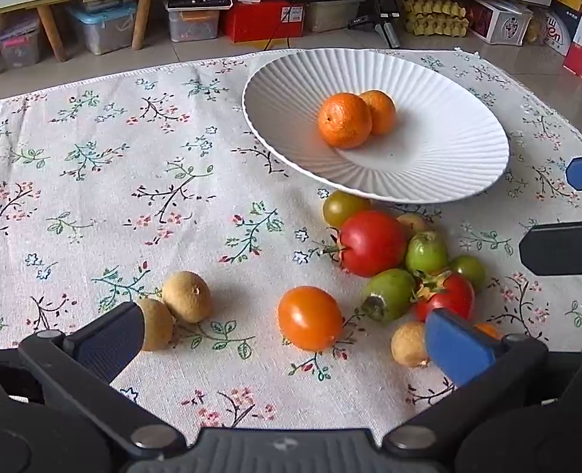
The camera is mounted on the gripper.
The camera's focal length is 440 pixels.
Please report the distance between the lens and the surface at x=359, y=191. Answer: The camera is separated from the surface at x=359, y=191 by 26.2 cm.
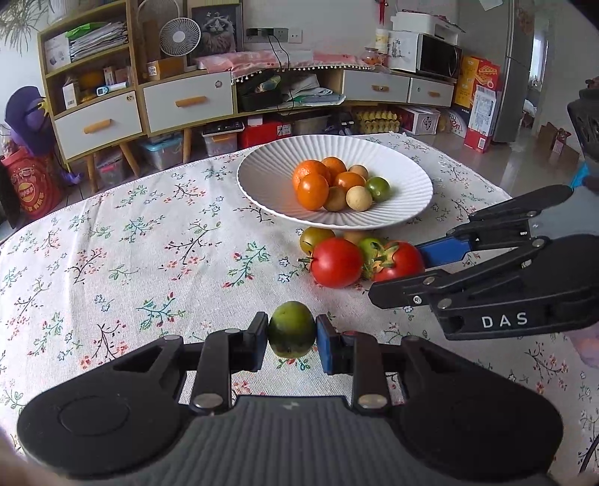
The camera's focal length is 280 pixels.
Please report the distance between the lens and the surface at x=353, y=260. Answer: The camera is separated from the surface at x=353, y=260 by 20.7 cm.
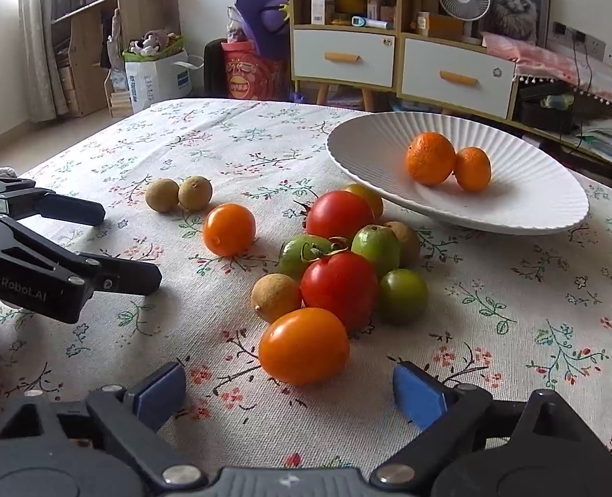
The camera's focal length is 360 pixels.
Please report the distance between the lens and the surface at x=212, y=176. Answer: The camera is separated from the surface at x=212, y=176 by 30.1 cm.
